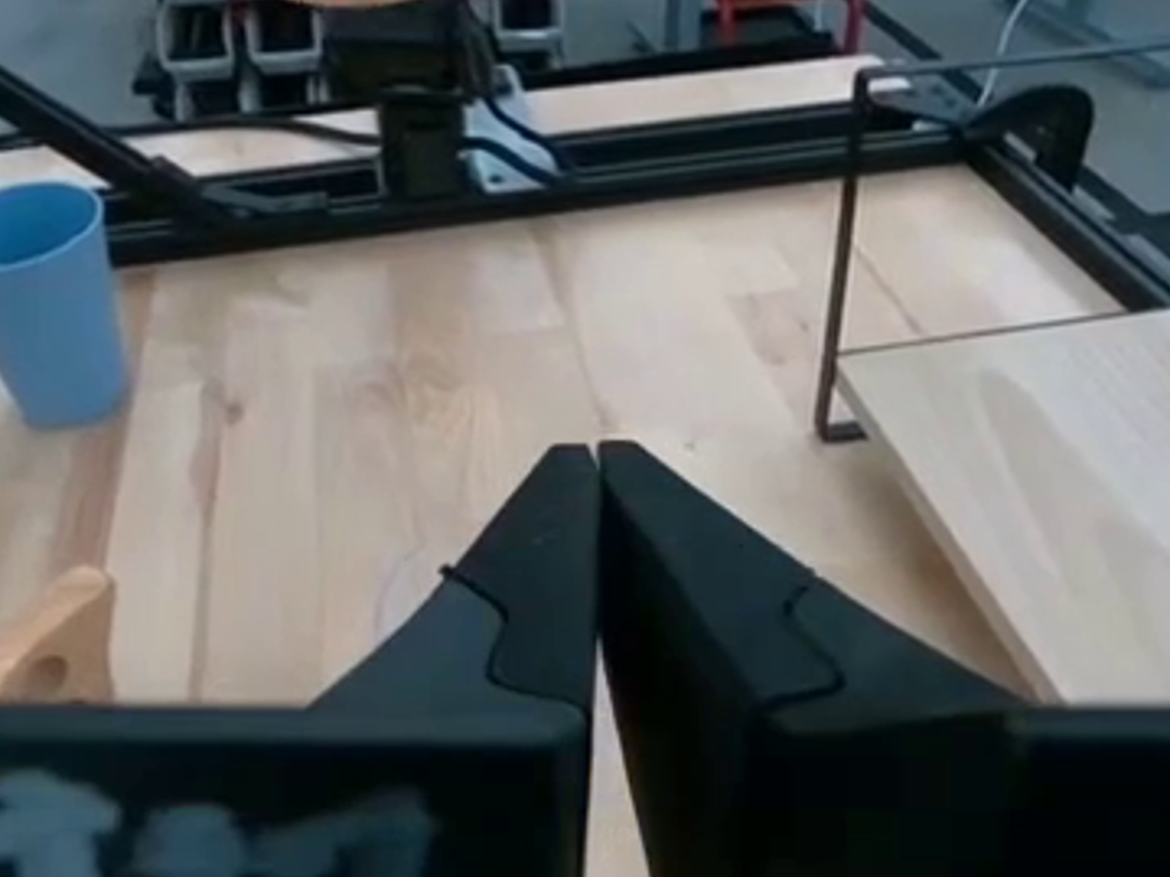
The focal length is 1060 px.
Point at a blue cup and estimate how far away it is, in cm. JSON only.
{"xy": [14, 288], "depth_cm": 47.1}
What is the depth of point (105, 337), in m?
0.523
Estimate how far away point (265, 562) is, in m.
0.457
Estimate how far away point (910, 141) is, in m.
0.698
